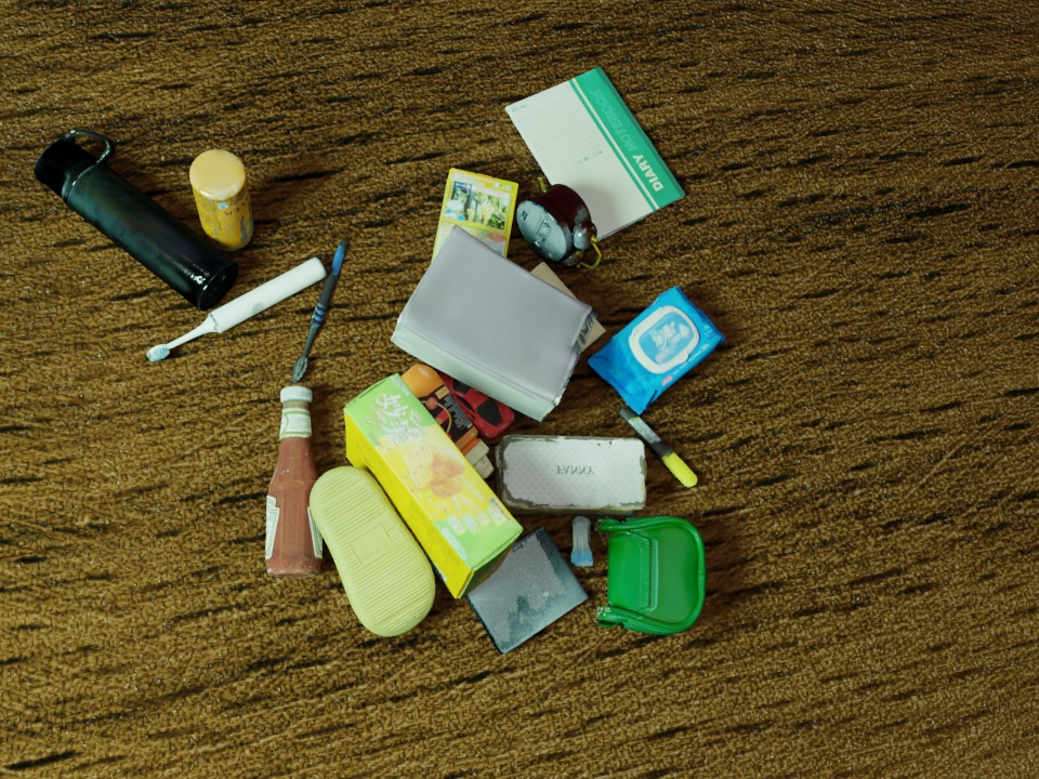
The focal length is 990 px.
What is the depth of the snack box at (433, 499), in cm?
103.3
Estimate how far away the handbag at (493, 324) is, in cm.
111.8
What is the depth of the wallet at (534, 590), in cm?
110.0
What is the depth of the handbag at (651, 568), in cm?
110.1
